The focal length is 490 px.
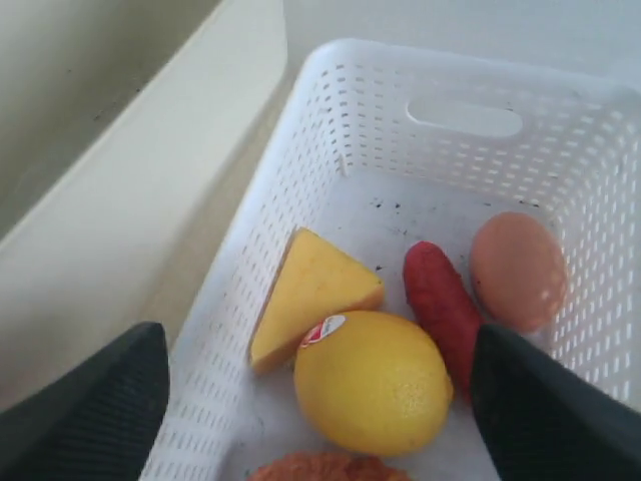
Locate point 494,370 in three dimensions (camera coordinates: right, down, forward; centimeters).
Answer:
(3.8, 3.2, 10.7)

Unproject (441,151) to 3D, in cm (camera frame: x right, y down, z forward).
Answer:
(6.6, -3.7, 26.4)

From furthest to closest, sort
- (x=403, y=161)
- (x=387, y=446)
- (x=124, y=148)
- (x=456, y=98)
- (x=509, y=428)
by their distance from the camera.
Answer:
(x=403, y=161)
(x=456, y=98)
(x=387, y=446)
(x=124, y=148)
(x=509, y=428)

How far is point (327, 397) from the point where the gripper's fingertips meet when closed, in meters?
0.082

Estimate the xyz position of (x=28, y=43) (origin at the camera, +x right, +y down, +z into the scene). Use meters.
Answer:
(-0.168, -0.103, 0.289)

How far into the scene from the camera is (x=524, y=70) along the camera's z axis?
21.2 centimetres

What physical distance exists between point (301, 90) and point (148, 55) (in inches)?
6.57

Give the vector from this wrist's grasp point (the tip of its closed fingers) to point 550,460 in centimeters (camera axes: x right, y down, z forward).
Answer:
(3.8, 0.7, -3.5)

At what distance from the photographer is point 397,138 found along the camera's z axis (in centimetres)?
26.6

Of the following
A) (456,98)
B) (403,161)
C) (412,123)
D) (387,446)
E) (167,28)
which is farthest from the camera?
(167,28)

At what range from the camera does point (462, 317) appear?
0.724 ft

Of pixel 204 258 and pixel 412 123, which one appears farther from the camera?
pixel 412 123

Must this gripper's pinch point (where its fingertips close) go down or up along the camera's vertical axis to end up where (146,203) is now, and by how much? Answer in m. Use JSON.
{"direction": "up", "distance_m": 0.040}

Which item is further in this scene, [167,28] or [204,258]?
[167,28]

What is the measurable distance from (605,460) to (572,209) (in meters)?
0.205

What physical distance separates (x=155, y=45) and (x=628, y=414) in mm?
328

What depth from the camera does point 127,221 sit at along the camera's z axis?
0.166m

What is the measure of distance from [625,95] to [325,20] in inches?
5.84

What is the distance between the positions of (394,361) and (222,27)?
0.138 meters

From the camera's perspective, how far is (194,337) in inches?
6.64

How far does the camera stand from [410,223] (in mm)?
276

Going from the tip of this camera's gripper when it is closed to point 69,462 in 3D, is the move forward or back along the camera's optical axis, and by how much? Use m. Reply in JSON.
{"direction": "back", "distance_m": 0.044}

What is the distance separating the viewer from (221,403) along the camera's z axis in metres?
0.203

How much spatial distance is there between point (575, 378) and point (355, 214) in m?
0.195

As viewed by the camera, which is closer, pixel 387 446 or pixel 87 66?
pixel 387 446

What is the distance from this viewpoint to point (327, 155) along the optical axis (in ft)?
0.891

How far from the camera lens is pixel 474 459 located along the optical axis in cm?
21.7
